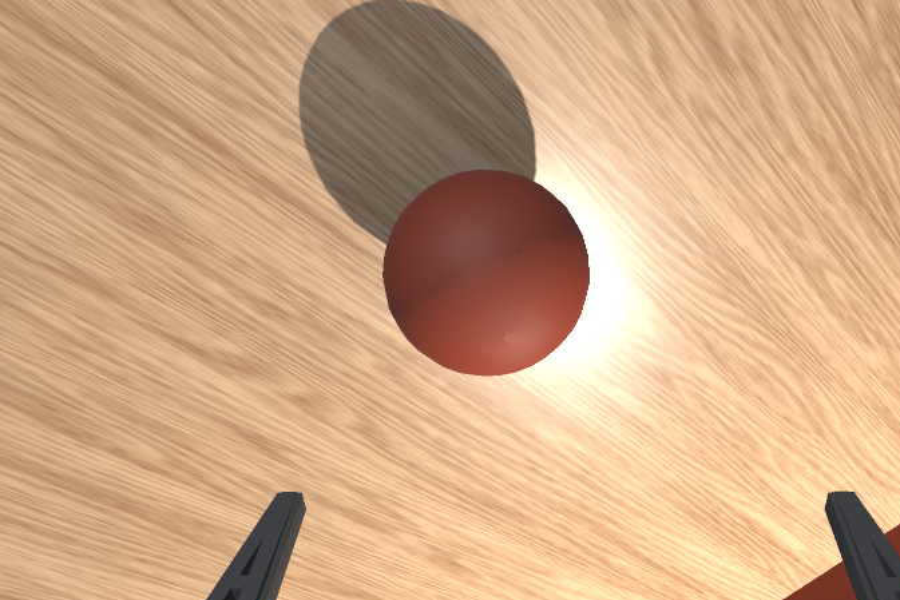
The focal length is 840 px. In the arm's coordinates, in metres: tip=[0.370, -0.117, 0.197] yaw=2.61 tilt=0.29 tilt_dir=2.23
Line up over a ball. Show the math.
Ball: at (486, 273)
Where the gripper would land: (430, 123)
Error right in the picture ≈ 0.004 m
Error up in the picture ≈ -0.019 m
Picture right, in the arm's axes = (cos(yaw), sin(yaw)) = (cos(2.61), sin(2.61)) = (-0.862, 0.507)
Picture up, in the arm's axes = (-sin(yaw), cos(yaw)) = (-0.507, -0.862)
Move = error right · picture right + error up · picture up = 0.004 · (-0.862, 0.507) + (-0.019) · (-0.507, -0.862) = (0.006, 0.018) m
Target = tip + move = (0.370, -0.117) + (0.006, 0.018) = (0.376, -0.099) m
Distance to move = √(0.006² + 0.018²) = 0.019 m
Already lined up (within 0.02 m)? 0.019 < 0.02, so yes
